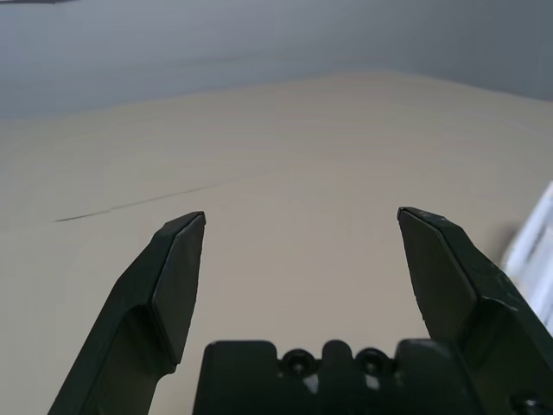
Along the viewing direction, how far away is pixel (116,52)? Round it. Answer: It's roughly 83 centimetres from the lens.
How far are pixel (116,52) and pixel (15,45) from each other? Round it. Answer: Estimated: 21 centimetres.
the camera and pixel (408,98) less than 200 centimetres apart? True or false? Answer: True.
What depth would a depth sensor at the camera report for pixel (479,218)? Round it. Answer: 39 centimetres from the camera.
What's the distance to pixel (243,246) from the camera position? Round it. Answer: Roughly 36 centimetres from the viewpoint.
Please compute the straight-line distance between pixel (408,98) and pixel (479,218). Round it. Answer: ~50 centimetres
